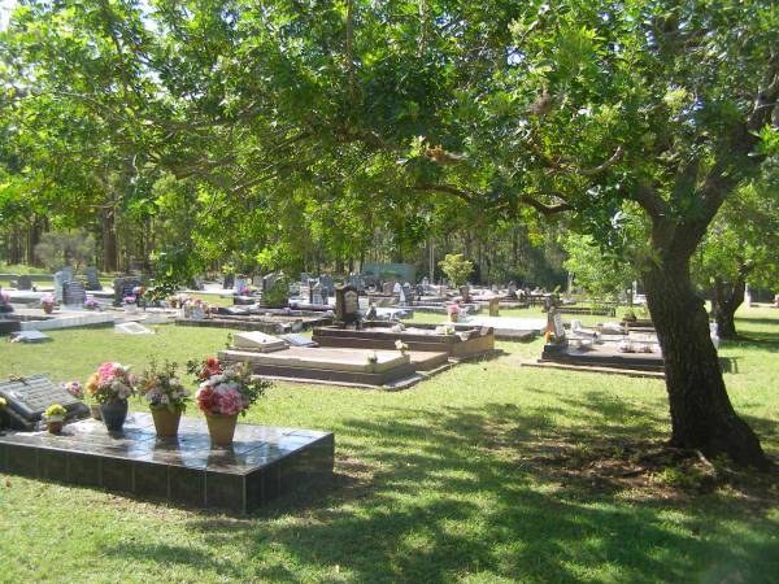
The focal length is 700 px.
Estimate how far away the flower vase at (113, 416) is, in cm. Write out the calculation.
Endpoints: (114, 399), (114, 433)
True size ≈ 36.4 cm
Size in the image = 433 - 399 = 34 px
Distance from the camera = focal length × true size / size in the image = 700 × 36.4 / 34 = 749.4 cm
